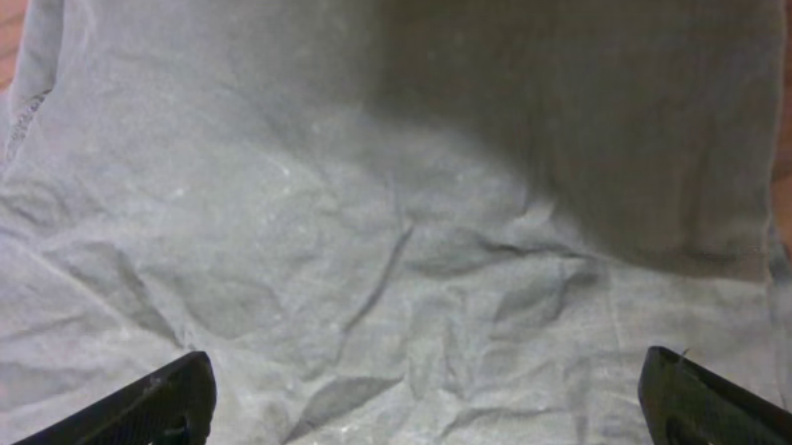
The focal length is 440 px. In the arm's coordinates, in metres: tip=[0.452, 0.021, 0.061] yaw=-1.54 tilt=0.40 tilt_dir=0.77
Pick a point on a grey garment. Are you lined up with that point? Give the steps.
Grey garment: pixel (405, 194)
Going straight down, the gripper lands at: (476, 294)
Error right in the picture ≈ -0.028 m
Error up in the picture ≈ 0.037 m
Picture right, in the arm's axes = (cos(yaw), sin(yaw)) = (cos(-1.54), sin(-1.54)) = (0.031, -1.000)
Picture up, in the arm's axes = (-sin(yaw), cos(yaw)) = (1.000, 0.031)
Move = error right × picture right + error up × picture up = -0.028 × (0.031, -1.000) + 0.037 × (1.000, 0.031) = (0.036, 0.029) m
Goal = tip + move = (0.452, 0.021) + (0.036, 0.029) = (0.488, 0.050) m
Distance to move = √(0.036² + 0.029²) = 0.046 m
Lined up (within 0.02 m)? 0.046 ≥ 0.02, so no
